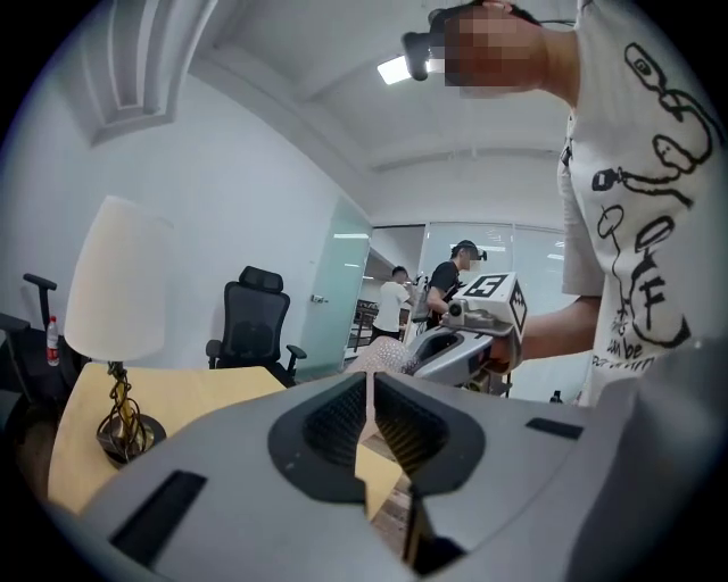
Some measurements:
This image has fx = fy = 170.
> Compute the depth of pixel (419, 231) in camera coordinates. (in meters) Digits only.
2.53
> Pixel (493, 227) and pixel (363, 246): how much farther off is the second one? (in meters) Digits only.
0.81
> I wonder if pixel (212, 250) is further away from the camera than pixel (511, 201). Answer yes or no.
no
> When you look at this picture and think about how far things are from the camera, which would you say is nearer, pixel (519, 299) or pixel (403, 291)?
pixel (519, 299)
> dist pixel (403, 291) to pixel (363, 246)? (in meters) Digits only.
0.95
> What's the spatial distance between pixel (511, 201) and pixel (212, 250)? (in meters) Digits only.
3.15
